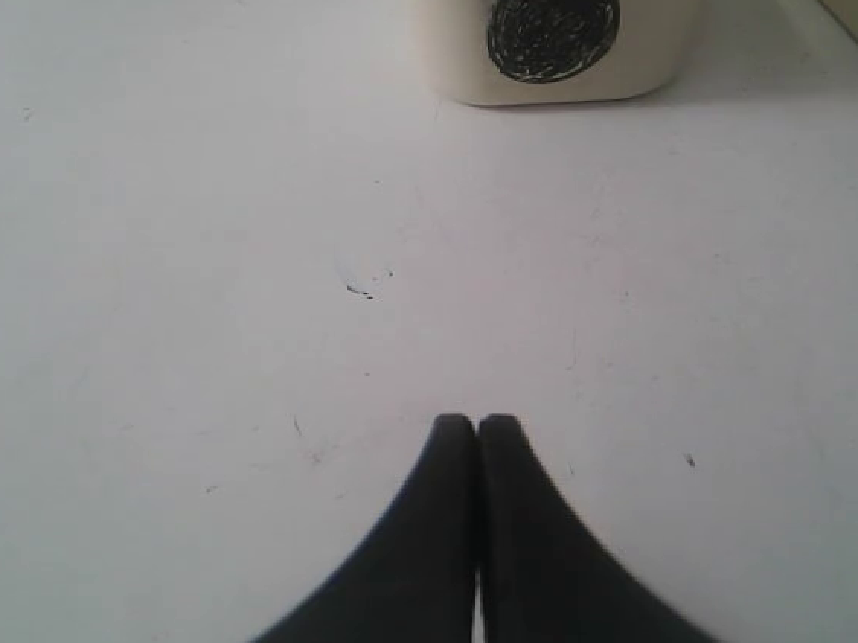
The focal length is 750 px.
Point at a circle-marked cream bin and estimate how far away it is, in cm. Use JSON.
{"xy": [553, 22], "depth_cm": 38.3}
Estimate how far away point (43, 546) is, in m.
0.242
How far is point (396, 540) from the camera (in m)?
0.080
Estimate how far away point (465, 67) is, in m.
0.407
